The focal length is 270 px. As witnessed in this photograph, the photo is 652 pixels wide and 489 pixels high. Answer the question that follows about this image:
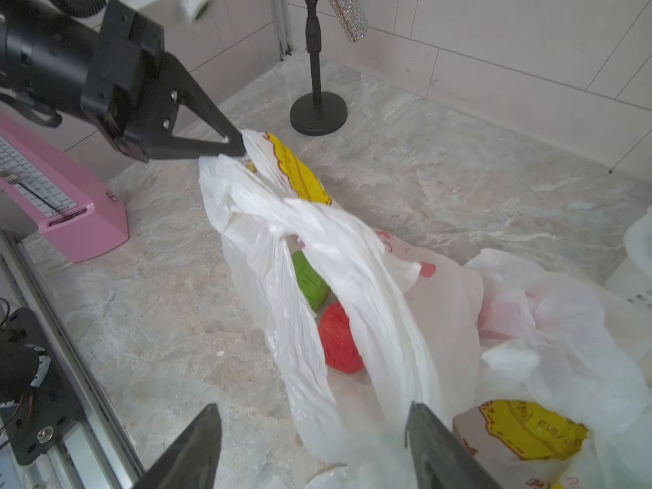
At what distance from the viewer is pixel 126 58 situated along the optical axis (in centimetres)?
17.5

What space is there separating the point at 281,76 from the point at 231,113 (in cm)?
15.5

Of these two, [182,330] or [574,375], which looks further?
[182,330]

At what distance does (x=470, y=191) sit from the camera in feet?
1.47

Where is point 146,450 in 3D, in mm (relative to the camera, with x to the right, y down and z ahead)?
(-203, 217, 295)

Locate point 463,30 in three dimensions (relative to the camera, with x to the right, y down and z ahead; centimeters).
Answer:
(22.7, -33.1, 47.3)

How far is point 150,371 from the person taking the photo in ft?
1.11

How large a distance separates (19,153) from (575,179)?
780 millimetres

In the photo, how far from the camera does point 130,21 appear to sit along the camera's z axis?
17.5cm

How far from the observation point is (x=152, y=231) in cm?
45.4

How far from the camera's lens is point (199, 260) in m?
0.42

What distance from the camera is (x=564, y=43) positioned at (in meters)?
0.41

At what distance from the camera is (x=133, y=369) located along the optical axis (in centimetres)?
34.2

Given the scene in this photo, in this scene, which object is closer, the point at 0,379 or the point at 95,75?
the point at 95,75

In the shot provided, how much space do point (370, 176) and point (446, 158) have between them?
13.7 centimetres

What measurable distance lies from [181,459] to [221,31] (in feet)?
2.54

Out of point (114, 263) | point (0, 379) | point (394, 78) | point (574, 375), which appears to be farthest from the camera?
point (394, 78)

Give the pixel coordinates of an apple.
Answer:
(338, 344)
